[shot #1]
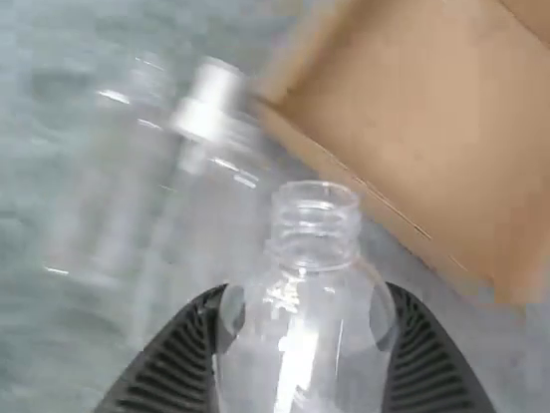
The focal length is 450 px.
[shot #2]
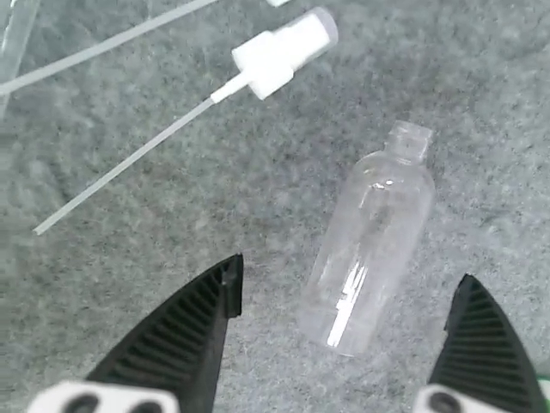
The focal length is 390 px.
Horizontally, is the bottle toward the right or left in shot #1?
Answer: left
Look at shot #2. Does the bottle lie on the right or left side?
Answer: right
